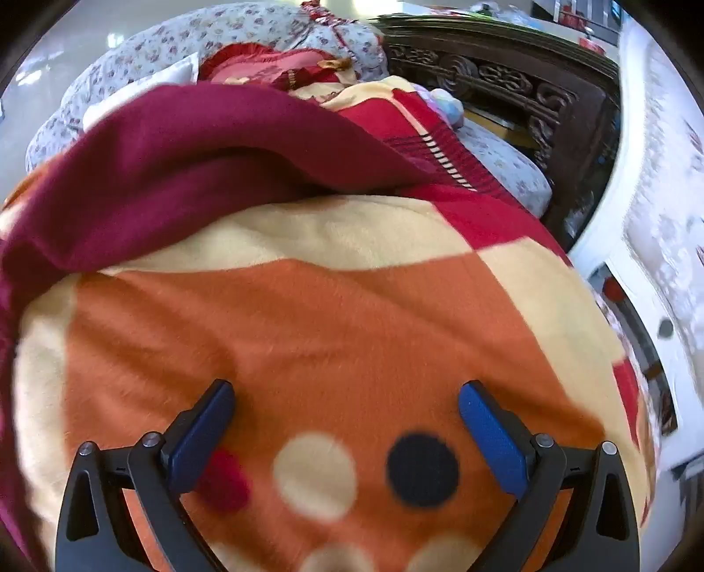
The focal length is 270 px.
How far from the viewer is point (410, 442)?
0.330 feet

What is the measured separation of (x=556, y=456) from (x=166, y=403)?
0.146 m

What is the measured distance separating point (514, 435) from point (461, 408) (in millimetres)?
38

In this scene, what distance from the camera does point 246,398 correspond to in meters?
0.105

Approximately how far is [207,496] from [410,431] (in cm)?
9.0

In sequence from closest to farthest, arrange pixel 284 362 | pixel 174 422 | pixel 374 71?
pixel 174 422, pixel 284 362, pixel 374 71

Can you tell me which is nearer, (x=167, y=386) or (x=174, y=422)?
(x=174, y=422)

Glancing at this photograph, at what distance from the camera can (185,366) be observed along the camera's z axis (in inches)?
4.16

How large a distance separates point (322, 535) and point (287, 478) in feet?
0.093

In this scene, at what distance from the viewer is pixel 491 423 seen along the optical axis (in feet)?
0.260

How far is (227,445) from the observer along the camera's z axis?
0.092m

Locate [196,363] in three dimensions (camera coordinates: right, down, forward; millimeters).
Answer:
(-69, 28, 108)

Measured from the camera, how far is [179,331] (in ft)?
0.373

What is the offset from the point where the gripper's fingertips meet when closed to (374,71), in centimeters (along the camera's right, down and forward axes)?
(4.3, -41.2, 18.9)

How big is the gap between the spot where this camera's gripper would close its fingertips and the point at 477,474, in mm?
78

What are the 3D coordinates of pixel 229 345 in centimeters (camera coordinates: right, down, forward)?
(-5.4, 1.9, 11.5)

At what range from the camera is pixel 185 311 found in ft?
0.390

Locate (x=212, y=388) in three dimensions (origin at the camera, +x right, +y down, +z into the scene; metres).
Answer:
(-0.053, 0.034, 0.093)

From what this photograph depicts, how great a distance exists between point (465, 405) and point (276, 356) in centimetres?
8.4

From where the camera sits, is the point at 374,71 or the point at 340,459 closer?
the point at 340,459

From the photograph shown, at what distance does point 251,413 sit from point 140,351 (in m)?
0.066

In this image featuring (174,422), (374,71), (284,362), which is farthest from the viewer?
(374,71)

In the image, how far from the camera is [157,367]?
0.101 m

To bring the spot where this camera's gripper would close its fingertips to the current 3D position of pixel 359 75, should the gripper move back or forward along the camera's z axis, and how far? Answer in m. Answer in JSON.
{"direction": "forward", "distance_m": 0.192}

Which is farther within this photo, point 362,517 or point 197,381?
point 197,381

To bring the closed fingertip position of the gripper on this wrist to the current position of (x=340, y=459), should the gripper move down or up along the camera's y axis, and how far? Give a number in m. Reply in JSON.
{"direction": "down", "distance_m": 0.026}

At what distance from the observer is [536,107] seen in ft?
1.372
